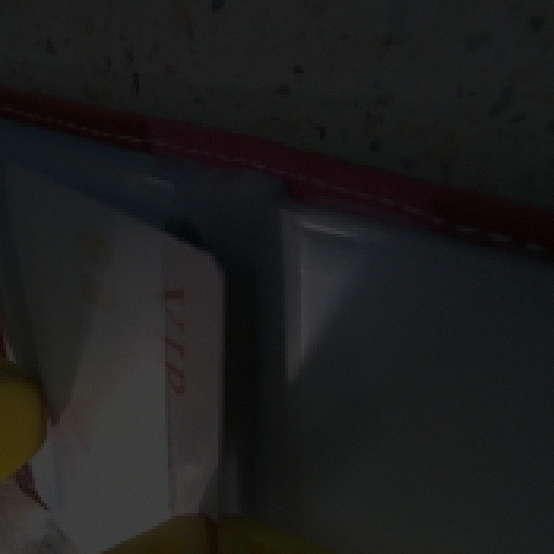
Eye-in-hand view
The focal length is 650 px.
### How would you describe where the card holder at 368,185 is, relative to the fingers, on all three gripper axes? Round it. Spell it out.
Right by one inch, up by two inches, forward by zero inches

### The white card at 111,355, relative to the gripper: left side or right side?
Left

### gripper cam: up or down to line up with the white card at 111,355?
Up

